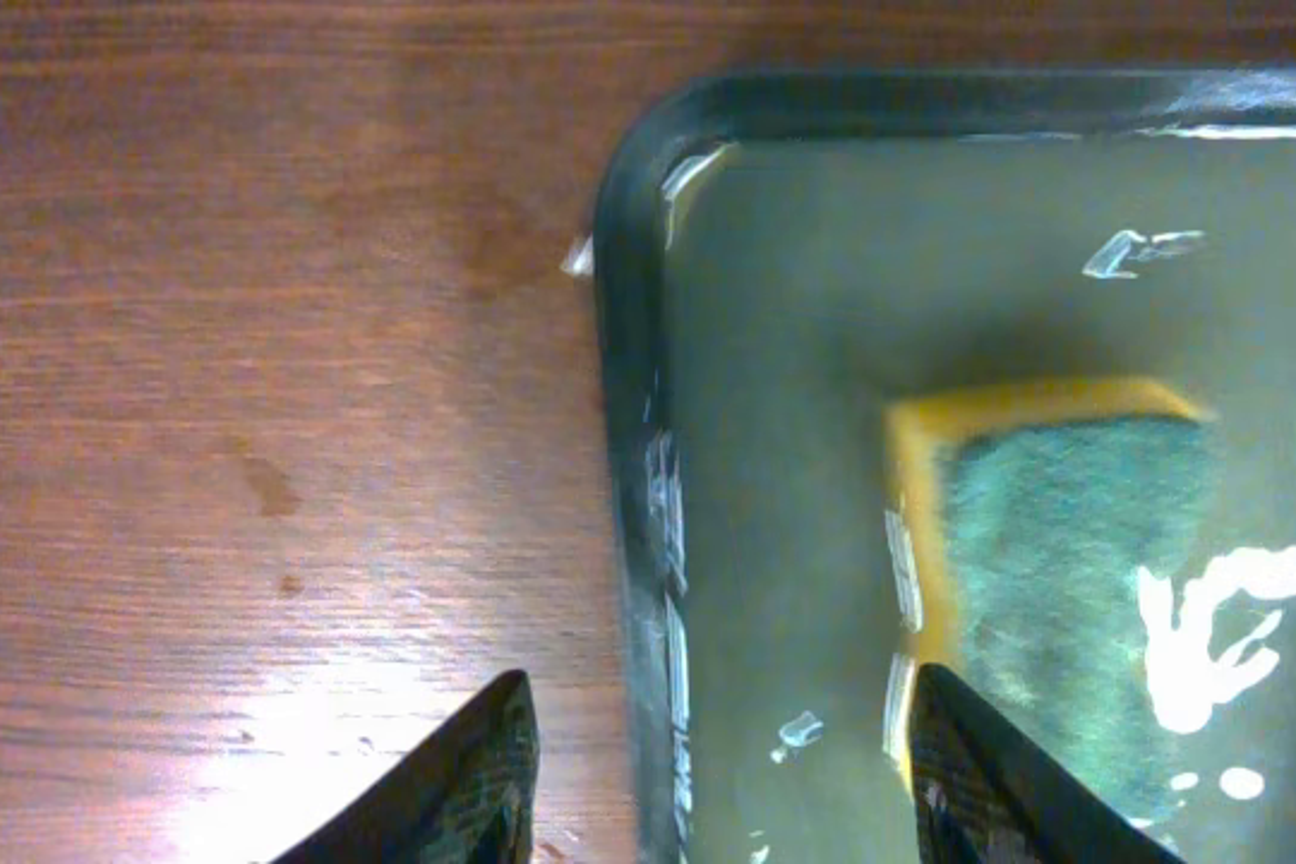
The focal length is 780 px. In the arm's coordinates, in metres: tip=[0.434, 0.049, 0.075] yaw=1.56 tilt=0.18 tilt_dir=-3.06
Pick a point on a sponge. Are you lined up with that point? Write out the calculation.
Sponge: pixel (1050, 469)
Where the gripper would land: (732, 484)
Gap right in the picture: about 0.060 m
Gap up in the picture: about 0.014 m
Picture right, in the arm's axes = (cos(yaw), sin(yaw)) = (cos(1.56), sin(1.56)) = (0.011, 1.000)
Picture up, in the arm's axes = (-sin(yaw), cos(yaw)) = (-1.000, 0.011)
Move = gap right * picture right + gap up * picture up = 0.060 * (0.011, 1.000) + 0.014 * (-1.000, 0.011) = (-0.013, 0.060) m
Target = tip + move = (0.434, 0.049) + (-0.013, 0.060) = (0.421, 0.109) m
Distance to move = sqrt((-0.013)^2 + 0.060^2) = 0.061 m
Lined up (within 0.02 m)? 0.061 >= 0.02, so no
